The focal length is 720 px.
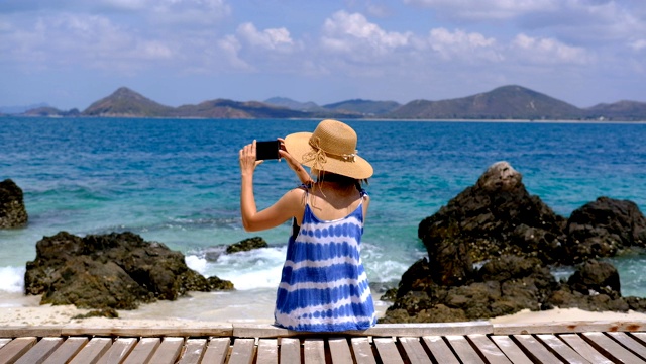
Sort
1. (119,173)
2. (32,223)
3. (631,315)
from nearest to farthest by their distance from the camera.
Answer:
(631,315) → (32,223) → (119,173)

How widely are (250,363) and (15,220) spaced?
54.5 feet

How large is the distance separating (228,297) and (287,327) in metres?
7.36

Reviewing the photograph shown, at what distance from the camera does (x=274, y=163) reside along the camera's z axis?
150 ft

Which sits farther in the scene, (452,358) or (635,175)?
(635,175)

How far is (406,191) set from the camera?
29.8 meters

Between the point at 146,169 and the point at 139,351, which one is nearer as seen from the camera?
the point at 139,351

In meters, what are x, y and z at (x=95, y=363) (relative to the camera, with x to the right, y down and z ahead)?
(-1.44, 1.15, 4.55)

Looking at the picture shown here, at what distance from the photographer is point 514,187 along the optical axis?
18.5m

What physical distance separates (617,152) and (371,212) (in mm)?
47963

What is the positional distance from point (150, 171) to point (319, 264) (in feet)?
117

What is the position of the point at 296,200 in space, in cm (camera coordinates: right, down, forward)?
(-17, 12, 466)

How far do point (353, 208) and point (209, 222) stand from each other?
16536 millimetres

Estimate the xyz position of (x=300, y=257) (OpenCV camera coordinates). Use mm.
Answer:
(-152, 504, 4809)

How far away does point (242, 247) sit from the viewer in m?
16.2

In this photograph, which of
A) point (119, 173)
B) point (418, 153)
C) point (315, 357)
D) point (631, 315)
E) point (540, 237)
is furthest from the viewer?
point (418, 153)

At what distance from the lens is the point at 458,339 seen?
5020 millimetres

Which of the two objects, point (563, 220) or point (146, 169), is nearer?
point (563, 220)

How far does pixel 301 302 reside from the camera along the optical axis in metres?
4.85

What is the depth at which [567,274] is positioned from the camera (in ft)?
47.5

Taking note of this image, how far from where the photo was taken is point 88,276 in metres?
11.1

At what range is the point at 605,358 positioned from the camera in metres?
4.74

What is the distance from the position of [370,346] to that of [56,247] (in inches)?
373
